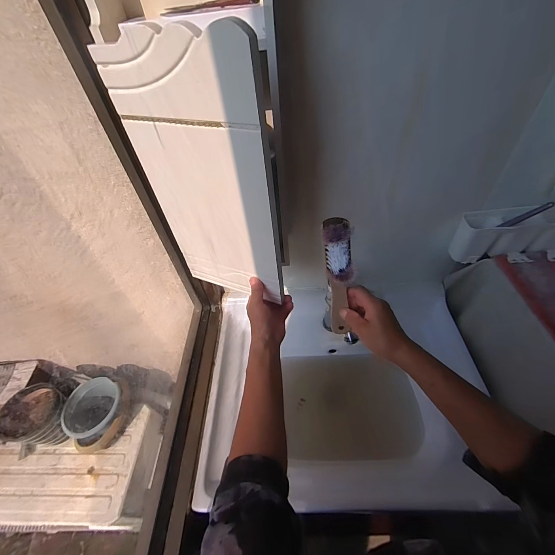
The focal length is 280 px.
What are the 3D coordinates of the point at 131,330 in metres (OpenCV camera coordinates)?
(-0.532, 0.192, 1.015)

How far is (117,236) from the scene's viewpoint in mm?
668

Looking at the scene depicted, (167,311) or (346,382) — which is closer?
(346,382)

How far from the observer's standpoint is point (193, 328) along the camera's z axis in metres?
0.721

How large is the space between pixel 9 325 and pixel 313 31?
1.245 m

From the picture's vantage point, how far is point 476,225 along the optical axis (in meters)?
0.581

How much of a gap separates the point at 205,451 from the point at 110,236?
0.528m

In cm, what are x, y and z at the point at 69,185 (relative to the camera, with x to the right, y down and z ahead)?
(-42.3, -18.8, 56.7)

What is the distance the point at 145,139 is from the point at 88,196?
12.53 inches

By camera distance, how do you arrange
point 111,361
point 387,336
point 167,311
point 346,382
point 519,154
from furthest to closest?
point 111,361, point 167,311, point 346,382, point 519,154, point 387,336

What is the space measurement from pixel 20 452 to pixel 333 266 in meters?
1.465

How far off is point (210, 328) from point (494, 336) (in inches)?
25.58

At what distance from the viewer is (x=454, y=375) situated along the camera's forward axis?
0.368m

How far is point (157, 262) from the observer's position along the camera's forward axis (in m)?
0.733

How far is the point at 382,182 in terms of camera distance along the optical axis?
1.764ft

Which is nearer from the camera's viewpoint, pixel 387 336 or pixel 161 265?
pixel 387 336

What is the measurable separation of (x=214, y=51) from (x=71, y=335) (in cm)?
117.4

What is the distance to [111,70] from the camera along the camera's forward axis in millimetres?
311

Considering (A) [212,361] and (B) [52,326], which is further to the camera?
(B) [52,326]

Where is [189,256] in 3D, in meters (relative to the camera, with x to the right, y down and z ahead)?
(-0.167, -0.039, 0.527)

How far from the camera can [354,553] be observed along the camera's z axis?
3.156 ft

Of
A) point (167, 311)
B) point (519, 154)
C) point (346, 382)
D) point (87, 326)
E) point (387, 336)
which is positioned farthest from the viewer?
point (87, 326)

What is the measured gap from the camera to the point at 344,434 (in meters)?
0.765
